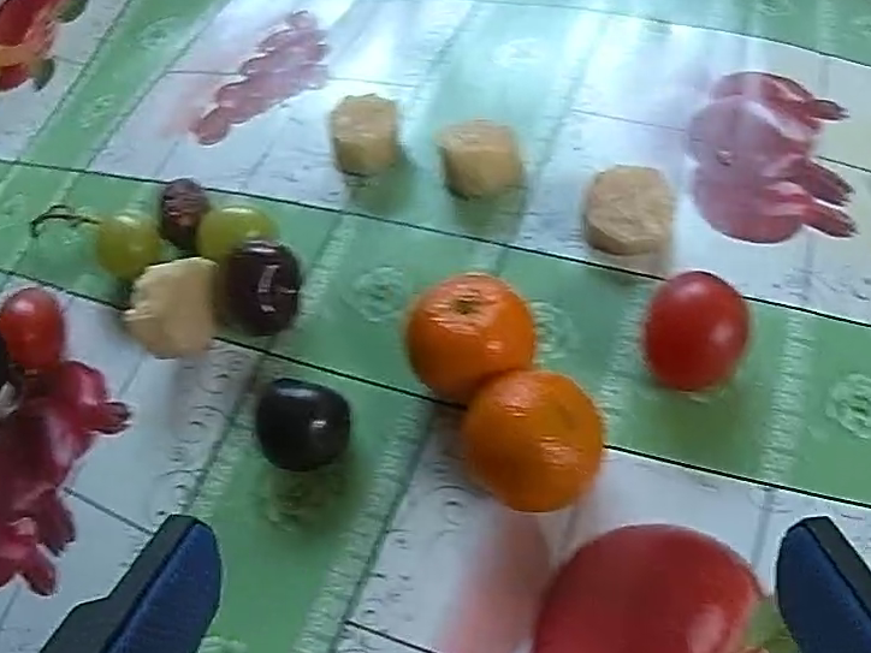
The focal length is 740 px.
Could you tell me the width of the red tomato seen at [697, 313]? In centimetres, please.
2.9 centimetres
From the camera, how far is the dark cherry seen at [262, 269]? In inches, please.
8.7 inches
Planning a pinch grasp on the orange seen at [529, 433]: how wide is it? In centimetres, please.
3.4 centimetres
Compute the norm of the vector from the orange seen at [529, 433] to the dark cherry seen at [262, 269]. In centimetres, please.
10.0 centimetres
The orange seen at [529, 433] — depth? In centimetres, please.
17.6 centimetres
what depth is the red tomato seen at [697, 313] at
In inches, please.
7.5 inches
